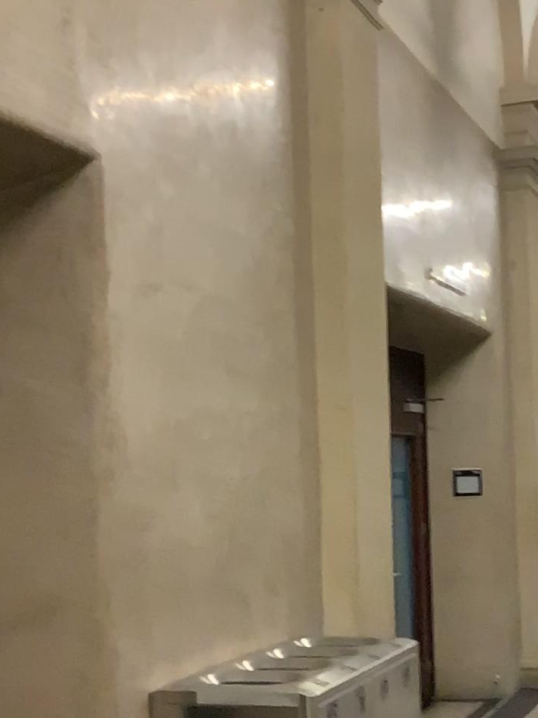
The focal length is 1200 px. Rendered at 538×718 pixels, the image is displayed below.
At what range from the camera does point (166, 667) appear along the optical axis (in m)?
4.15

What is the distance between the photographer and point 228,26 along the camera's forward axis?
4.94 m

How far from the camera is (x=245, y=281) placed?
4929 mm

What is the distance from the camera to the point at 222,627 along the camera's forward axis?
456 centimetres

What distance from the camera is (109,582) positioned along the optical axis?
3901 mm

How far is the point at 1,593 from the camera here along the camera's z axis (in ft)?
12.5

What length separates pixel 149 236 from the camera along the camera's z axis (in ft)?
13.8

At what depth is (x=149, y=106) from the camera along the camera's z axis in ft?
14.0

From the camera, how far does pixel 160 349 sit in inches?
166
